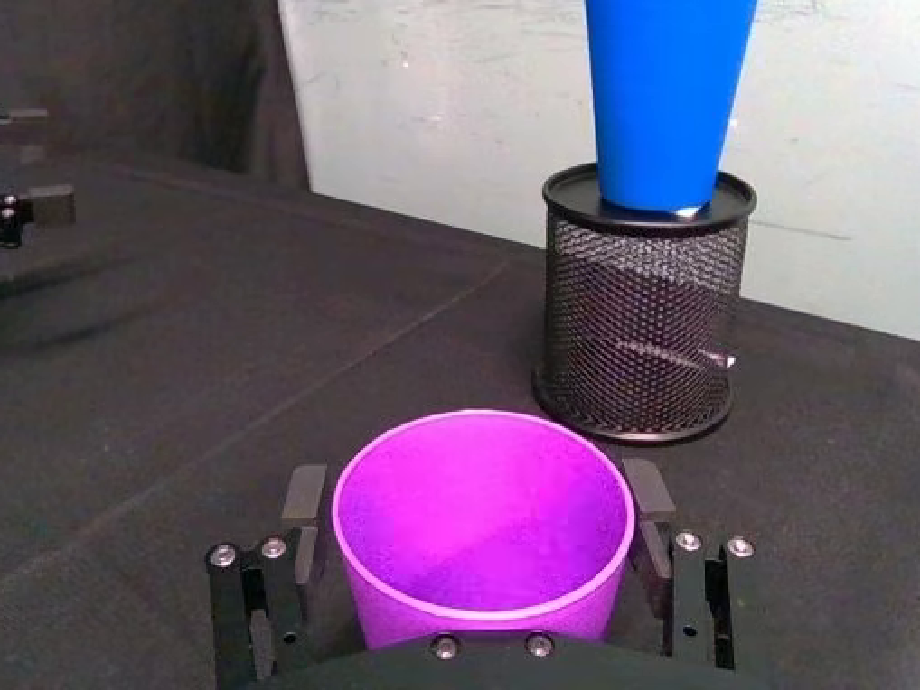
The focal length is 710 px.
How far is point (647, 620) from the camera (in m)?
0.217
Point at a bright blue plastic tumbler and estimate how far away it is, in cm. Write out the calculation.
Location: (669, 96)
Opposite edges: (593, 99), (734, 99)
Apparent size = 734 - 593 = 141 px
Actual size ≈ 5.0 cm
Distance from the camera = focal length * actual size / apparent size = 710 * 5.0 / 141 = 25.2 cm
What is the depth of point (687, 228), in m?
0.255
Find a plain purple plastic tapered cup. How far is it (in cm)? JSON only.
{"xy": [481, 555], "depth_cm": 17.1}
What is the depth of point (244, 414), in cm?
32.6
